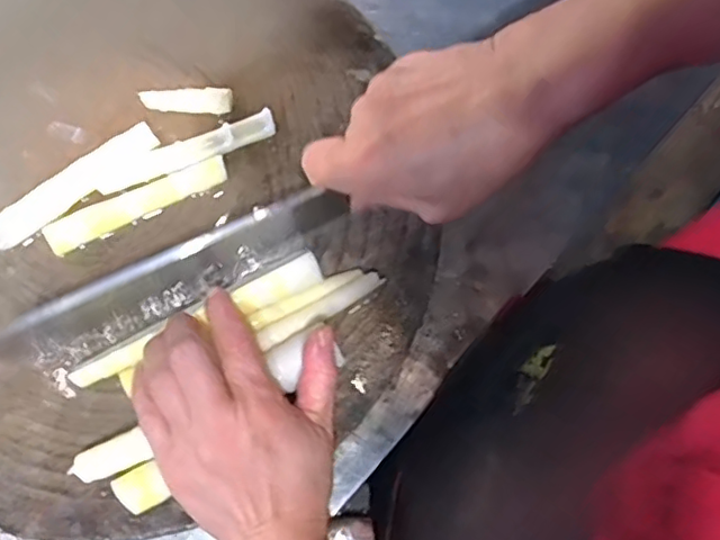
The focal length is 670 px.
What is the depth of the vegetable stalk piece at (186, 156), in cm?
43.1
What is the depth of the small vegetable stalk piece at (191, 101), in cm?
44.0
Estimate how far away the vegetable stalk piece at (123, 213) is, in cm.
42.4
